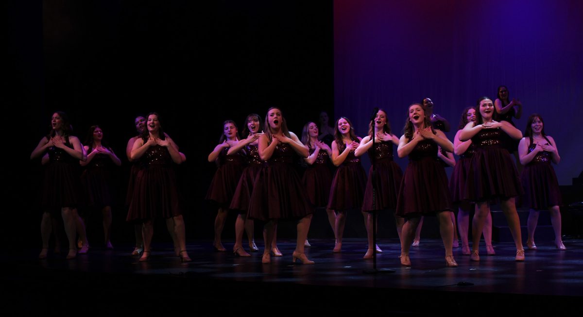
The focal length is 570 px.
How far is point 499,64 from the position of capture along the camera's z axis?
9734mm

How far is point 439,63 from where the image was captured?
1017 cm

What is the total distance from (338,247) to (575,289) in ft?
11.0

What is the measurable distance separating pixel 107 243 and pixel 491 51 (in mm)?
6940

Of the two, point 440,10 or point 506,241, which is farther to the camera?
point 440,10

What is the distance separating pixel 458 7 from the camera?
10039 mm

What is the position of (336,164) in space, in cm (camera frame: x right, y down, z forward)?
(50, 6, 625)

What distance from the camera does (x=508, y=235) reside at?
8.23 metres

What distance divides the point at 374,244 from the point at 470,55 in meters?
6.50

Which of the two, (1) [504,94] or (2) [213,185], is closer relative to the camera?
(2) [213,185]

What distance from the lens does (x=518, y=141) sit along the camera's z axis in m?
8.76

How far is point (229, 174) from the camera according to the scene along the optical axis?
23.1 feet

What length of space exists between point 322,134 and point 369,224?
2953 mm

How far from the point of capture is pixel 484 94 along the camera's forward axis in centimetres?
979

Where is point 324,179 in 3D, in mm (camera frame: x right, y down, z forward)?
(437, 280, 7523)

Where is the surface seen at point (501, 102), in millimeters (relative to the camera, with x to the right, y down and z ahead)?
(3077, -818, 8398)

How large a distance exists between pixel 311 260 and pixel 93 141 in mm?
3845

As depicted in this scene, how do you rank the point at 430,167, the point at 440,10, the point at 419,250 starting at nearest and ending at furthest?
the point at 430,167
the point at 419,250
the point at 440,10

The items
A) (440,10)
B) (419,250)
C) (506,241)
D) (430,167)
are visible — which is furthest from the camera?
(440,10)

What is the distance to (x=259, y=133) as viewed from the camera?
629 cm

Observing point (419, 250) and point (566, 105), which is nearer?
point (419, 250)

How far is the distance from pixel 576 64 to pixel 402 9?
3.03m

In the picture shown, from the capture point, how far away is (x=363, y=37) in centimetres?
1055
